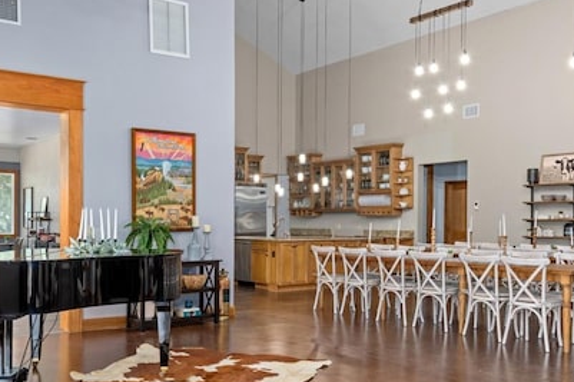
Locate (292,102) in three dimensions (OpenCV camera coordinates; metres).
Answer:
(0.13, -2.13, 15.05)

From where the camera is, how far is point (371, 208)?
1292 centimetres

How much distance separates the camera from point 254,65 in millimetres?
14384

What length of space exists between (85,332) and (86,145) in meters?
2.04

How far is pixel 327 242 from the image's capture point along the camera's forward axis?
11.0 m

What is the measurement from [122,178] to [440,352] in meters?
3.91

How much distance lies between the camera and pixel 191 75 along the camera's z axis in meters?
7.62

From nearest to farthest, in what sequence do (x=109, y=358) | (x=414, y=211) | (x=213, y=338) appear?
1. (x=109, y=358)
2. (x=213, y=338)
3. (x=414, y=211)

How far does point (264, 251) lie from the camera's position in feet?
36.2

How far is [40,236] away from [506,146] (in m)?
8.07

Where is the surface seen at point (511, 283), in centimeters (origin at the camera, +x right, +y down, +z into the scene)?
(234, 97, 646)

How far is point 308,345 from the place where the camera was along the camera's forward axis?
19.8ft

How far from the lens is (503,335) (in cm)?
638

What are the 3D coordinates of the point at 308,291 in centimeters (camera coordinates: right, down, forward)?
(38, 177, 1082)

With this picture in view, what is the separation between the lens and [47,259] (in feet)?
13.4

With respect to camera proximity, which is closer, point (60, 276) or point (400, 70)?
point (60, 276)

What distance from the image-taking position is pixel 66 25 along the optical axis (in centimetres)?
666

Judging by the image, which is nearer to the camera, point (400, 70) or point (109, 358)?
point (109, 358)

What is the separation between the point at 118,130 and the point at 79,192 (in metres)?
0.85

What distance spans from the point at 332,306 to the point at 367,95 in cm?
592

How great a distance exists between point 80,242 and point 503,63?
8438 mm

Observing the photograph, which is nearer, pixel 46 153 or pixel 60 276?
pixel 60 276

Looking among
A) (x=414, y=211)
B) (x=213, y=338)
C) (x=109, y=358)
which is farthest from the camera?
(x=414, y=211)
